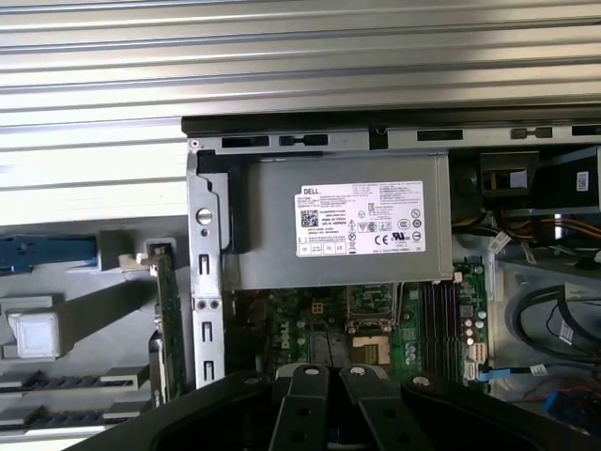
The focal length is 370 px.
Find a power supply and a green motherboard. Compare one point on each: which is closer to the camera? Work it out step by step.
Power supply: at (342, 221), depth ≈ 22.3 cm
Green motherboard: at (319, 330), depth ≈ 36.3 cm
Compare the depths: 22.3 < 36.3
Answer: power supply
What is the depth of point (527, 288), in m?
0.377
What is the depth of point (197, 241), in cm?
20.7
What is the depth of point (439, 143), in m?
0.214
